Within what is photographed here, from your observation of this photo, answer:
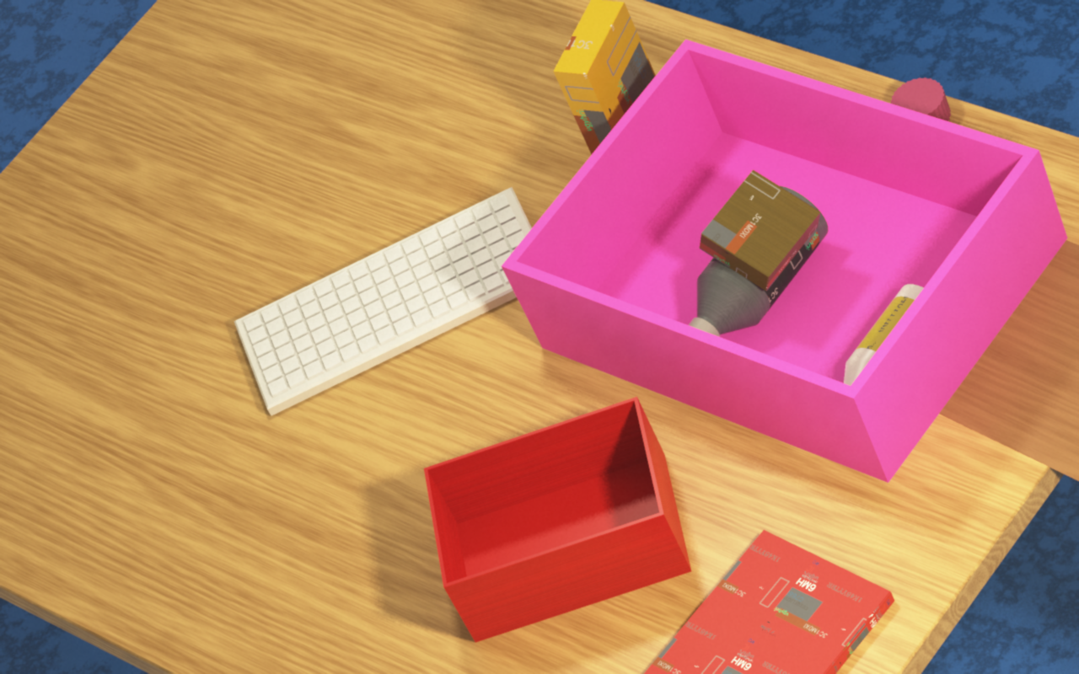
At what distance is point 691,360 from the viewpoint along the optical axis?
322.4 cm

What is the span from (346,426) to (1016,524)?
2.201 ft

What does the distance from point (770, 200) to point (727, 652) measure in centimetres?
44.4

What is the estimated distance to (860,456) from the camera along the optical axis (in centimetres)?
316.4

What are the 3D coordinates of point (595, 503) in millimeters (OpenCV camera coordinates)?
(50, 149, 3258)

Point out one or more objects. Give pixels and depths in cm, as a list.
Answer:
- bin (555,520): 326.0 cm

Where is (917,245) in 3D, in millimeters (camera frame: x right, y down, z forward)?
(347, -84, 3333)

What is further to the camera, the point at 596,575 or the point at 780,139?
the point at 780,139

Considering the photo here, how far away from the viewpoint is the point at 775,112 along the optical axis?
11.202 feet

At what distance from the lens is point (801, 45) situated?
15.352 feet

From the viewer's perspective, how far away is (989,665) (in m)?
3.968

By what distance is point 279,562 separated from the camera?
333.9cm

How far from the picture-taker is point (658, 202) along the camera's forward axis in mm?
3461

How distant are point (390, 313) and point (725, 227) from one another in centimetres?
37.4

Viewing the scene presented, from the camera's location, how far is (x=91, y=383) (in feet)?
11.707

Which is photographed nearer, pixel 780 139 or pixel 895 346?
pixel 895 346

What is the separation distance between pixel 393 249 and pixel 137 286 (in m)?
0.283

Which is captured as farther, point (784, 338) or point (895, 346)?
point (784, 338)
